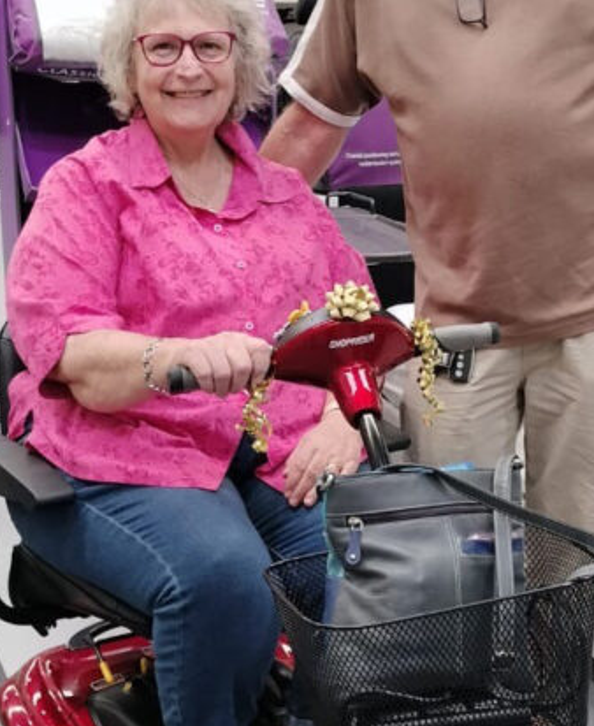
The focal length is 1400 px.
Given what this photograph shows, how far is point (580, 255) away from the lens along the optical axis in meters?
2.21

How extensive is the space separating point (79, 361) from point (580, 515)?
92cm

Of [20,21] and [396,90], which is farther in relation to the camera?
[20,21]

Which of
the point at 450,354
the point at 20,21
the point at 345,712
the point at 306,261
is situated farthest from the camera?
the point at 20,21

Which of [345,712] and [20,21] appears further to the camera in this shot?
[20,21]

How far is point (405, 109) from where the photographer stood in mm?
2248

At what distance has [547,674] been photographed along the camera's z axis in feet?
5.18

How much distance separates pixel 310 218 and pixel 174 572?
2.13ft

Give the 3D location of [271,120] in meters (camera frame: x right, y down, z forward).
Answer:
(-0.07, -0.63, 3.67)

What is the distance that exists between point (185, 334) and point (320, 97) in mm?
605

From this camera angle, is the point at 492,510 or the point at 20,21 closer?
the point at 492,510

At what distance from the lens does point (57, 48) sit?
349 cm

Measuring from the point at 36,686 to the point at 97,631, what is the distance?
14cm

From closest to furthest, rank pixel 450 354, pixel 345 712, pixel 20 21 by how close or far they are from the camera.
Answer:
pixel 345 712 → pixel 450 354 → pixel 20 21

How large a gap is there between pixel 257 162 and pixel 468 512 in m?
0.83

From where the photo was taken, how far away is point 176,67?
2.10 meters

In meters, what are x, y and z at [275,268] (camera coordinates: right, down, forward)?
(-0.03, -0.15, 2.15)

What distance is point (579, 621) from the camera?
157 cm

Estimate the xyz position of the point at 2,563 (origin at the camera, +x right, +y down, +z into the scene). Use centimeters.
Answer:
(-78, 53, 376)

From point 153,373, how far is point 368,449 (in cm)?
30

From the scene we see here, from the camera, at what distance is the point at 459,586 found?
1.60 metres

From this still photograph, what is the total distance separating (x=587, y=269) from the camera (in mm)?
2214

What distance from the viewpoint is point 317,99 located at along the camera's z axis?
8.07 ft
